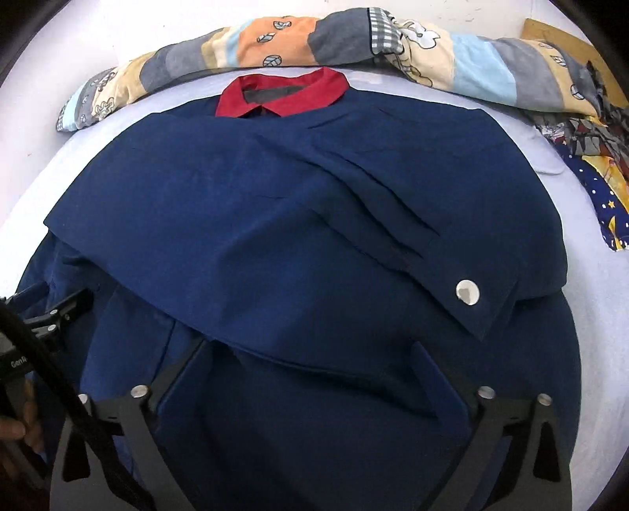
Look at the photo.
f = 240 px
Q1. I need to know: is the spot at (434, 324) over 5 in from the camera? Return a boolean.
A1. False

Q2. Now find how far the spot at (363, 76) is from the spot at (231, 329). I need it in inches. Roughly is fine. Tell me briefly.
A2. Looks like 18 in.

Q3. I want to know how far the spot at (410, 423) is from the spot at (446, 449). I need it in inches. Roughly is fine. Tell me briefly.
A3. Straight line: 1 in.

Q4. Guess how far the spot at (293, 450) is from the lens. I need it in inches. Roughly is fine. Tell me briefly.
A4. Roughly 3 in.

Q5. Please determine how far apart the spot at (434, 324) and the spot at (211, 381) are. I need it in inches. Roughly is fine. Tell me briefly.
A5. Roughly 4 in.

